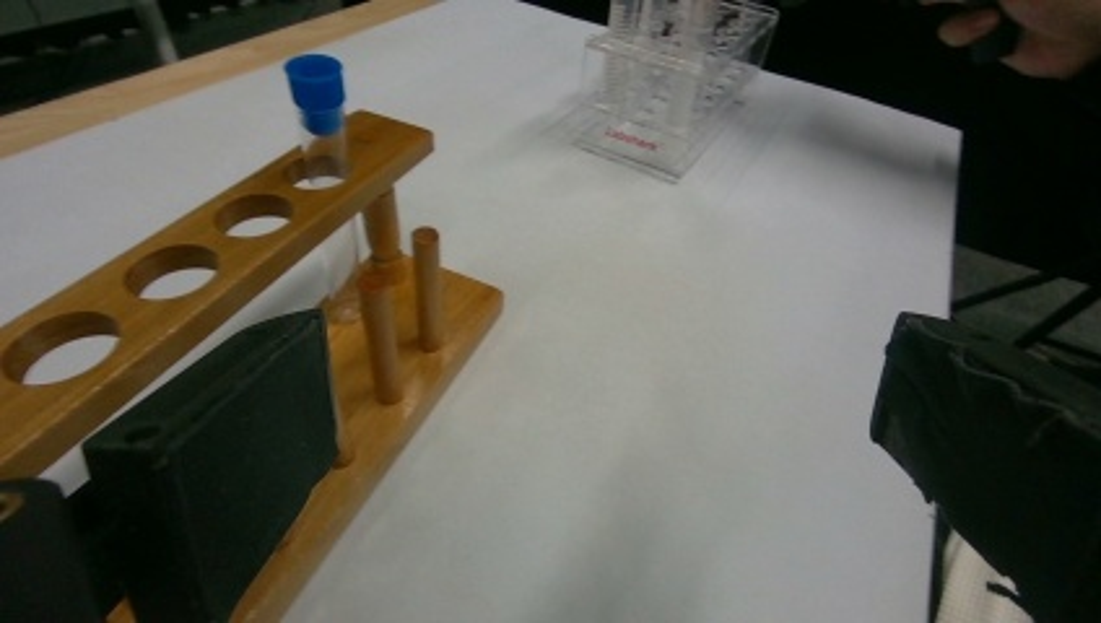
* **the blue cap width (real):** 14 mm
* **the blue cap end-to-end length:** 23 mm
* **farther target (the blue cap, the wooden rack):** the blue cap
